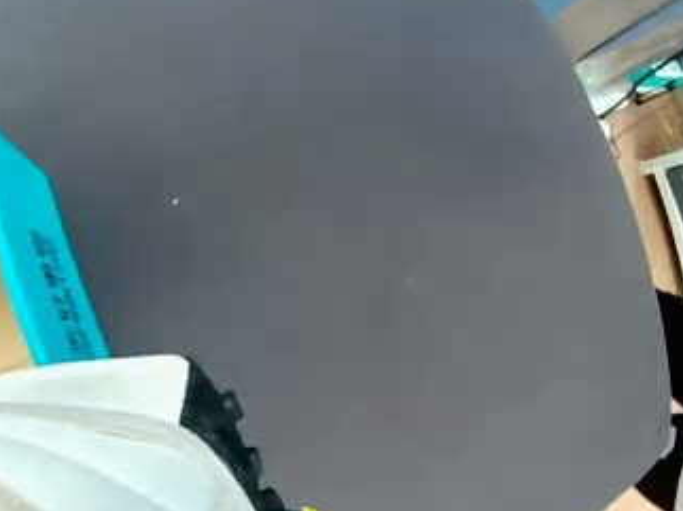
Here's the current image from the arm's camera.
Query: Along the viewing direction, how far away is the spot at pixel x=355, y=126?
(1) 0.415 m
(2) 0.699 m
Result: 1
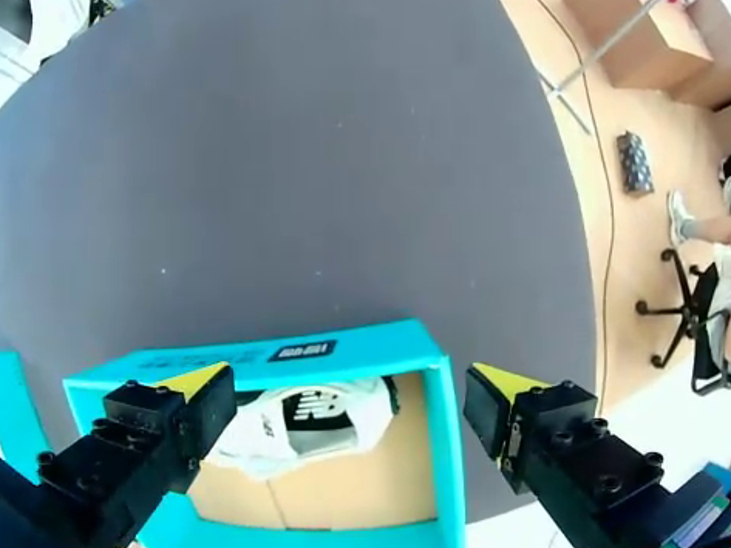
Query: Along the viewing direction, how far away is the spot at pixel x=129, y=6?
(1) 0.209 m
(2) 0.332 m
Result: 2
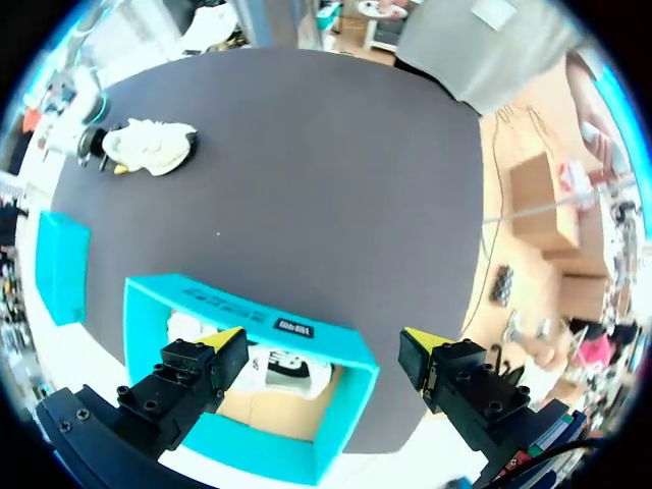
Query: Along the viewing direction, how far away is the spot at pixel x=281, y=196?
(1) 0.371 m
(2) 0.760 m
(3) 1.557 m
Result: 1
